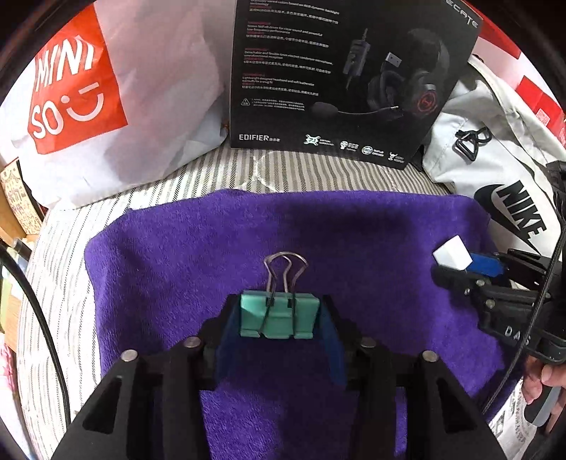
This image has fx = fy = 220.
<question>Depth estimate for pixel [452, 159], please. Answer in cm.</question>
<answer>18.1</answer>
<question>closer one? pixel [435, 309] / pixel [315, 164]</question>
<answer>pixel [435, 309]</answer>
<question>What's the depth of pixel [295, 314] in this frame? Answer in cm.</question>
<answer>11.1</answer>
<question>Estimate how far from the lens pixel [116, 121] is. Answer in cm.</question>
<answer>8.3</answer>
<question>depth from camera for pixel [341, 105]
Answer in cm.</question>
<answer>15.9</answer>
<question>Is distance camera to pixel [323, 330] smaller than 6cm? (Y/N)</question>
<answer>N</answer>
